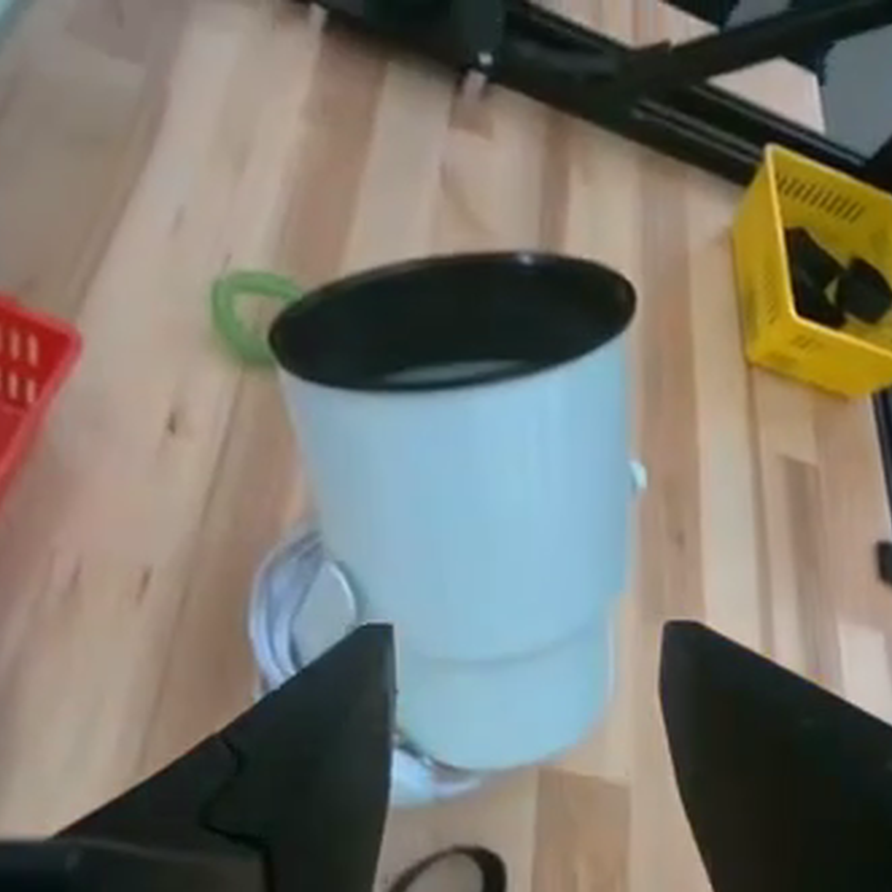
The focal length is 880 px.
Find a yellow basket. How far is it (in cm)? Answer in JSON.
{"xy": [858, 359], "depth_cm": 53.3}
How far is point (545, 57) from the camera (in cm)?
58.3
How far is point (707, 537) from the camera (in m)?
0.482
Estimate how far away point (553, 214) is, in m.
0.554
